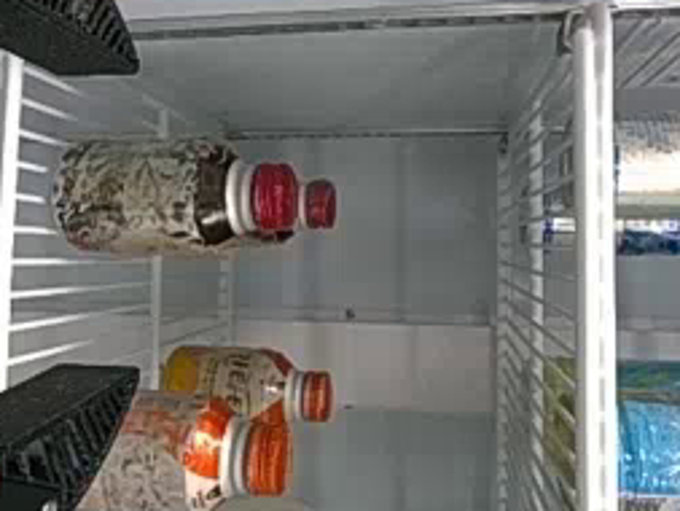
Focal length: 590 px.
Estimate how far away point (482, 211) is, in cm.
58.8
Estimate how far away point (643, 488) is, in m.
0.274
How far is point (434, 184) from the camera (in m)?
0.598
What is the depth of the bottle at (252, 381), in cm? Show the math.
True size ≈ 13.2 cm
Opposite edges: (169, 357), (332, 404)
Size in the image = √((332 − 169)² + (404 − 357)²) = 170 px
Depth = focal length × true size / size in the image = 590 × 13.2 / 170 = 45.8 cm
